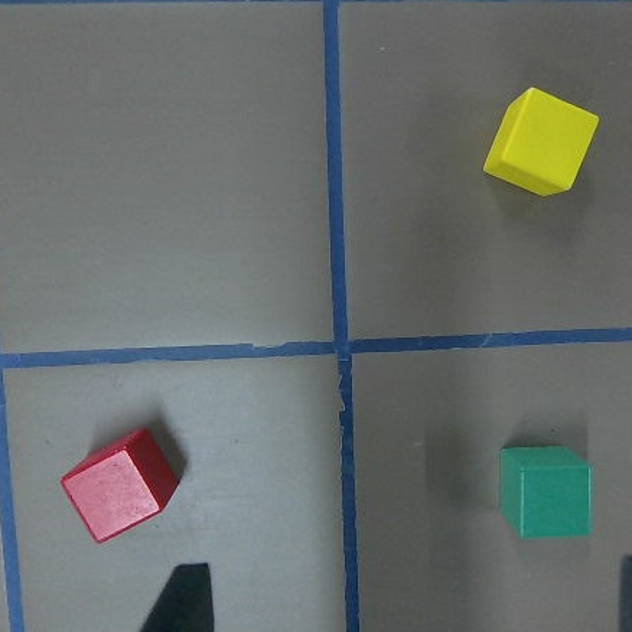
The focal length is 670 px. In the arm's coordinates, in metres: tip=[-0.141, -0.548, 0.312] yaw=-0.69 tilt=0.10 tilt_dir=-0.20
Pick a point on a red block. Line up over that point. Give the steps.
Red block: at (121, 484)
Going straight down, the gripper lands at: (342, 385)
Error right in the picture ~ -0.142 m
Error up in the picture ~ -0.051 m
Picture right, in the arm's axes = (cos(yaw), sin(yaw)) = (cos(-0.69), sin(-0.69)) = (0.771, -0.637)
Picture up, in the arm's axes = (-sin(yaw), cos(yaw)) = (0.637, 0.771)
Move = error right * picture right + error up * picture up = -0.142 * (0.771, -0.637) + (-0.051) * (0.637, 0.771) = (-0.142, 0.051) m
Goal = tip + move = (-0.141, -0.548) + (-0.142, 0.051) = (-0.283, -0.497) m
Length of the move = sqrt((-0.142)**2 + 0.051**2) = 0.151 m
Already lined up (within 0.02 m)? 0.151 >= 0.02, so no
